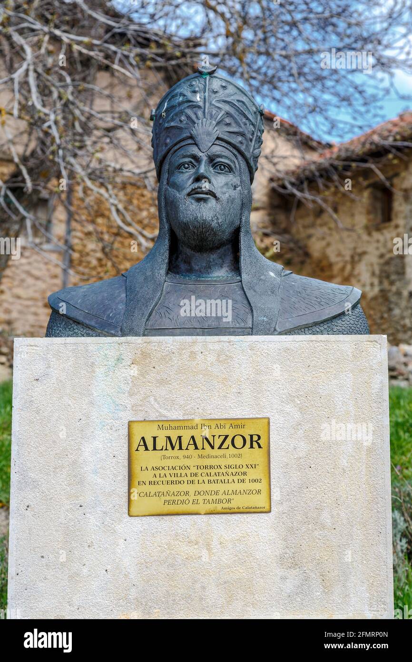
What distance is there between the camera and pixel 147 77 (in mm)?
10383

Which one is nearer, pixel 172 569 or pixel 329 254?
pixel 172 569

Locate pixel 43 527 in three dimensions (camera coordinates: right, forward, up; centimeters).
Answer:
(-54, 242, -66)

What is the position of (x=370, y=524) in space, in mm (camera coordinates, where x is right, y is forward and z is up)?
(555, 2438, -650)

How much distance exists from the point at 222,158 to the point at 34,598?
5.75 feet

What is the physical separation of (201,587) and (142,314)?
1.01 metres

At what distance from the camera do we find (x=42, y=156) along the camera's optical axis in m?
7.53

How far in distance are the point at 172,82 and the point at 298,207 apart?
10.8ft

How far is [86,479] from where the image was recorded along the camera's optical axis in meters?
2.43

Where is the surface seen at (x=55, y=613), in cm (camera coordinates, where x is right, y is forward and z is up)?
(-50, 241, -94)

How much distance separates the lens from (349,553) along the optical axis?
95.7 inches

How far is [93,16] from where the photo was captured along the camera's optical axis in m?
6.98

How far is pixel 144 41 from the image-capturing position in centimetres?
896

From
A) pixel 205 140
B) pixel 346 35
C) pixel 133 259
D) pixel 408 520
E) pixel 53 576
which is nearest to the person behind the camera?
pixel 53 576

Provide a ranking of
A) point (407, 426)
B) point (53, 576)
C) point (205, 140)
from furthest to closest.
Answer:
point (407, 426) > point (205, 140) > point (53, 576)

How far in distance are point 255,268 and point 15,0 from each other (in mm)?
5603

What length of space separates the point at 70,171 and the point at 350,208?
517cm

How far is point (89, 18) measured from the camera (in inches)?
336

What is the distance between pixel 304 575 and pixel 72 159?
16.4 ft

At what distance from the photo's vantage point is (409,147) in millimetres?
10234

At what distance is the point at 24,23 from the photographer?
7.39 metres

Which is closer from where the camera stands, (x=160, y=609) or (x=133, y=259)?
(x=160, y=609)
